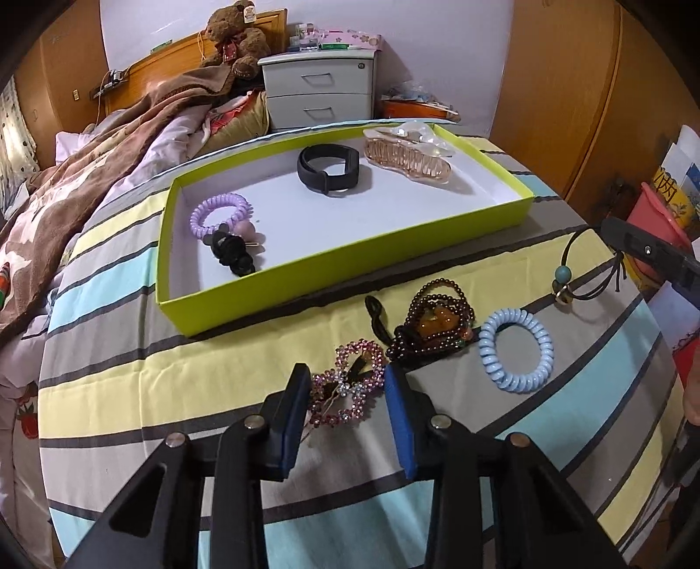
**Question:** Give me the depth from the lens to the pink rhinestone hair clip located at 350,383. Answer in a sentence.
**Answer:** The estimated depth of the pink rhinestone hair clip located at 350,383 from the camera is 0.123 meters.

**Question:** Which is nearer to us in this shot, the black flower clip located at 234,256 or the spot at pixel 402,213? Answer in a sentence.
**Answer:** Of the spot at pixel 402,213 and the black flower clip located at 234,256, the one nearer the lens is the black flower clip located at 234,256.

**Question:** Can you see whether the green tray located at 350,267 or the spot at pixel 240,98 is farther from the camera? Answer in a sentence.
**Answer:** As for the green tray located at 350,267 and the spot at pixel 240,98, the farther away is the spot at pixel 240,98.

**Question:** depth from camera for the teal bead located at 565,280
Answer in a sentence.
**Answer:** Looking through the camera, the teal bead located at 565,280 is about 0.135 meters away.

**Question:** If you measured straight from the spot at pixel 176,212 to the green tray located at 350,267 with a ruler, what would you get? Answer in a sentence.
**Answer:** Going straight from the spot at pixel 176,212 to the green tray located at 350,267 covers 0.148 meters.

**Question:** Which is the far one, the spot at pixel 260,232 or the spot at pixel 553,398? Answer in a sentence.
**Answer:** Between the spot at pixel 260,232 and the spot at pixel 553,398, the greater distance from the camera belongs to the spot at pixel 260,232.

